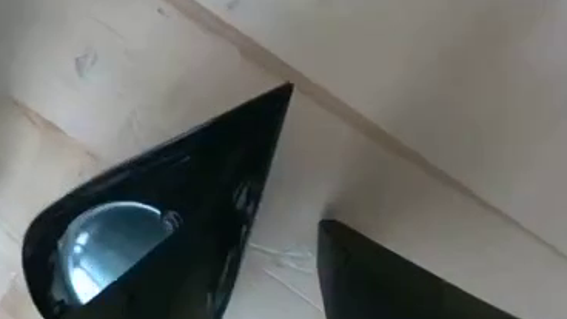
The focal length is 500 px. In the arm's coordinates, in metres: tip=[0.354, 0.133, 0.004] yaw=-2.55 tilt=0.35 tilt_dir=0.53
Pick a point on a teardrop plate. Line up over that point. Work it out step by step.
Teardrop plate: at (127, 241)
Spot straight below the gripper: (265, 237)
Error right in the image ≈ -0.027 m
Error up in the image ≈ 0.001 m
Image right, in the arm's axes = (cos(yaw), sin(yaw)) = (cos(-2.55), sin(-2.55)) = (-0.830, -0.558)
Image up, in the arm's axes = (-sin(yaw), cos(yaw)) = (0.558, -0.830)
Move = error right · image right + error up · image up = -0.027 · (-0.830, -0.558) + 0.001 · (0.558, -0.830) = (0.023, 0.014) m
New position = tip + move = (0.354, 0.133) + (0.023, 0.014) = (0.377, 0.147) m
Distance to move = √(0.023² + 0.014²) = 0.027 m
Lined up already (within 0.02 m)? 0.027 ≥ 0.02, so no
